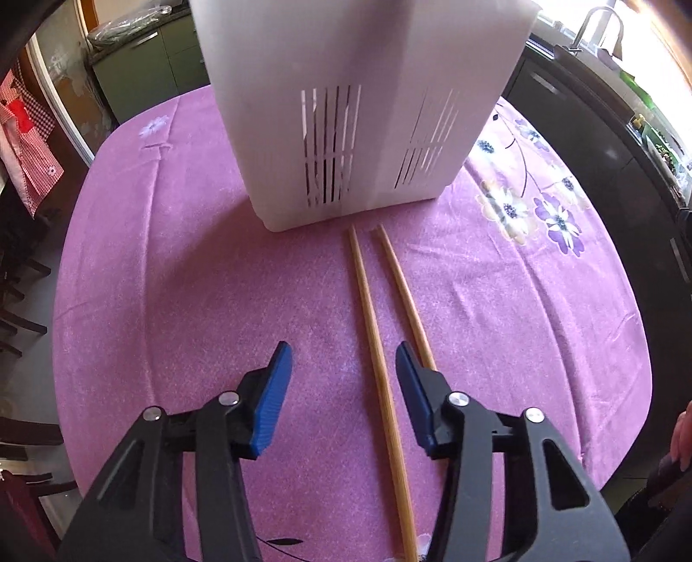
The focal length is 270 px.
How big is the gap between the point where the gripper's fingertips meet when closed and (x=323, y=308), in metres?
0.03

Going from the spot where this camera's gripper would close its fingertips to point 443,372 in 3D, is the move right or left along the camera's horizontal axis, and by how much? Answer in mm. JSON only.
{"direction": "right", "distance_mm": 57}

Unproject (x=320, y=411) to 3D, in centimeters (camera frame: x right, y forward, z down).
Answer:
(-1.2, 12.6, 6.6)

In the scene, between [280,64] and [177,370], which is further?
[177,370]

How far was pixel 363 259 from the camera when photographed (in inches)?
6.30

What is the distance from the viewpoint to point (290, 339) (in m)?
0.14

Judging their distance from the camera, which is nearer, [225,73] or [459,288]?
[225,73]

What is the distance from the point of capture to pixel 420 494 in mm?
109

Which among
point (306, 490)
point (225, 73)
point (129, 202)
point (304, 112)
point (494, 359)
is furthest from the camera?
point (129, 202)

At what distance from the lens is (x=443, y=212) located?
0.18m

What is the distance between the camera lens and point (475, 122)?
11.1cm

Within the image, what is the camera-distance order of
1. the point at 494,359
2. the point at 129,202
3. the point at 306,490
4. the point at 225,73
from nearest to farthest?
the point at 225,73
the point at 306,490
the point at 494,359
the point at 129,202

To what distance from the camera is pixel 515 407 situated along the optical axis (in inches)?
5.06

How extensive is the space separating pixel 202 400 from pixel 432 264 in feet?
0.52

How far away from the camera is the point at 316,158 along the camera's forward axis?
0.370 feet

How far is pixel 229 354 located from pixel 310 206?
95 millimetres

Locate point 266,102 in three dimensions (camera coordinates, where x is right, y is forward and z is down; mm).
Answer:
(-28, 77, -65)

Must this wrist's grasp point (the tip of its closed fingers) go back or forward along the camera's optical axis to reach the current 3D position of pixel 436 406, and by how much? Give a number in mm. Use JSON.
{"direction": "back", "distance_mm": 56}

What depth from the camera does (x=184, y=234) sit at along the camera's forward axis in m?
0.16

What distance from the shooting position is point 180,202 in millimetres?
171

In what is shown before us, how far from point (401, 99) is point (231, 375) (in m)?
0.16

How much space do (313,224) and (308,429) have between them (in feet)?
0.40

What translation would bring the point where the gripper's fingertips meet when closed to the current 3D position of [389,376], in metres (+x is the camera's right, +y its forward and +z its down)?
(0.025, 0.004, 0.015)

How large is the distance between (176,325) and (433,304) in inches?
6.12

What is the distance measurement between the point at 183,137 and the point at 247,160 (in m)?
0.18

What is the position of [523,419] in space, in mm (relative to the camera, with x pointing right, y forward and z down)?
(57, 61, 43)

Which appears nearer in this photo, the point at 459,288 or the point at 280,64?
the point at 280,64
